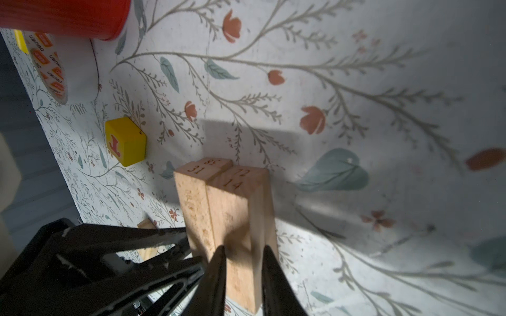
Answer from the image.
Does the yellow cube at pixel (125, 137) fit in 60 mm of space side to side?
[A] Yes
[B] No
A

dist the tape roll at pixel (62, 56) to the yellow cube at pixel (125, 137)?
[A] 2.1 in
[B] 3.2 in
B

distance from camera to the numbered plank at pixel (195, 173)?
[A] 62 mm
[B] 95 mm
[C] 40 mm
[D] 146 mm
B

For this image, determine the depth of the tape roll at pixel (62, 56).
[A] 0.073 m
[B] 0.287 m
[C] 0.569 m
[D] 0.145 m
D

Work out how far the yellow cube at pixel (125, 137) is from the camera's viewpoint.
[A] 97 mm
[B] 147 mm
B

